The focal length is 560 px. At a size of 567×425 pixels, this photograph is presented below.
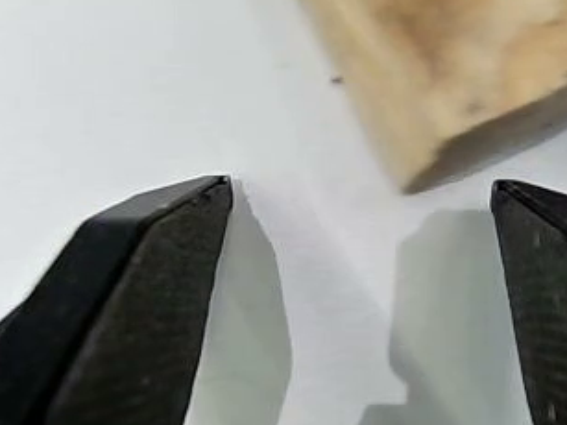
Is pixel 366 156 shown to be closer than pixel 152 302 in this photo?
No

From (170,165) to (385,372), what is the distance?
0.06 m

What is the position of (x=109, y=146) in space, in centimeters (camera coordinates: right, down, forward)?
(-3.3, -1.3, 11.4)

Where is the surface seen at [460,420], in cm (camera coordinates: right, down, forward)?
(3.2, 3.8, 10.1)

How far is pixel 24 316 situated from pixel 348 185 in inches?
2.40

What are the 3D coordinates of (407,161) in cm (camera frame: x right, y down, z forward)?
(2.2, -0.9, 9.9)

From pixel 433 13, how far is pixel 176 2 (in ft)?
0.19

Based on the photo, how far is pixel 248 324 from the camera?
10.7 cm

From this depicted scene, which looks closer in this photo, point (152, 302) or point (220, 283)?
point (152, 302)

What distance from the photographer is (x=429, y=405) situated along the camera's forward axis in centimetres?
10.2

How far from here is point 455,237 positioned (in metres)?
0.11

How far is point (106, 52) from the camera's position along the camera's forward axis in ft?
0.39

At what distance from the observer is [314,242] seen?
0.11 meters

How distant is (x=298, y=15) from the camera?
4.62 inches

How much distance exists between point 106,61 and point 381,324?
7.5 cm

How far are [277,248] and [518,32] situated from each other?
0.06 m

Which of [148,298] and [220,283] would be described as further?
[220,283]

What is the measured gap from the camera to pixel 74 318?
0.07 metres

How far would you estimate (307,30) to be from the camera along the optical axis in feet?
0.38

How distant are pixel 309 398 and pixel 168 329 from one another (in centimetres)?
3.4

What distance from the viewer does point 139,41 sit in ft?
0.39
